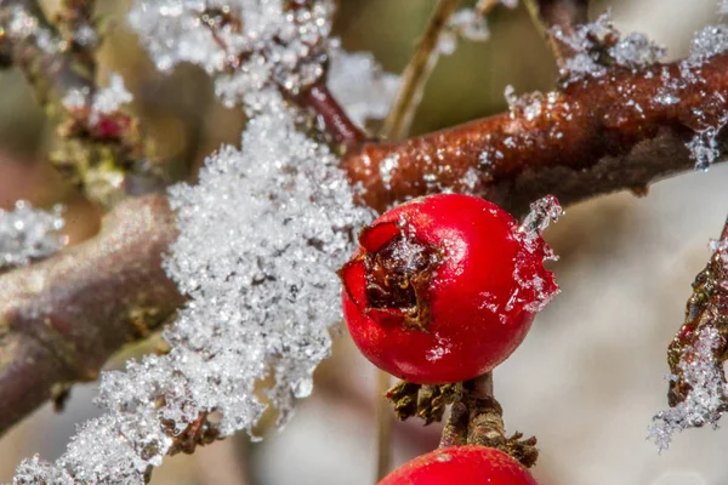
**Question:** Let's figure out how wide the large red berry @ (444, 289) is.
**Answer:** 0.4 inches

